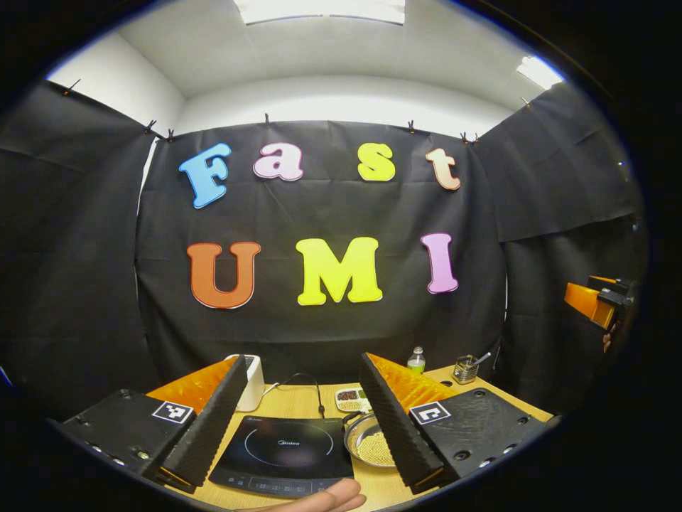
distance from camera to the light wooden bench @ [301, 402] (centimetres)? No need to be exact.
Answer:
59 cm from the camera.
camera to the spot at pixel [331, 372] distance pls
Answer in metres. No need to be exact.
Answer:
The camera is 0.83 m from the spot at pixel [331, 372].
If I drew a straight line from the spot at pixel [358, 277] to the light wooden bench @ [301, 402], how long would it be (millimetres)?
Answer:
Looks like 579 mm.
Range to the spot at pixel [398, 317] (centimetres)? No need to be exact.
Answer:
About 89 cm from the camera.
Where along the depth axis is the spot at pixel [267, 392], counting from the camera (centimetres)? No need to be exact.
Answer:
That's 63 cm.
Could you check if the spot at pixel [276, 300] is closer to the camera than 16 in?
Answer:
no
